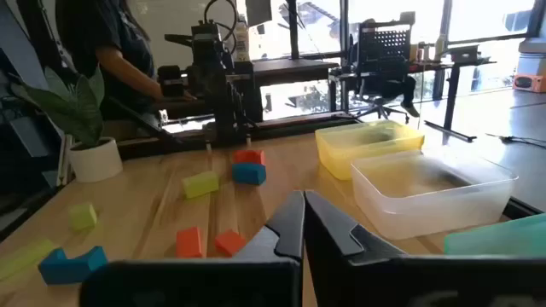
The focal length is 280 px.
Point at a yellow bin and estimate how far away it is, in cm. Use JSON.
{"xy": [386, 131], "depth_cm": 60.7}
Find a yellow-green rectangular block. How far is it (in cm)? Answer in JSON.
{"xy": [32, 252], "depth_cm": 37.5}
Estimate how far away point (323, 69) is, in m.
1.123
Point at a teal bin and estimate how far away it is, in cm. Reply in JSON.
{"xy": [513, 238], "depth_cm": 27.1}
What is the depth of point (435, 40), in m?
2.877
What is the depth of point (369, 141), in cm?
61.1
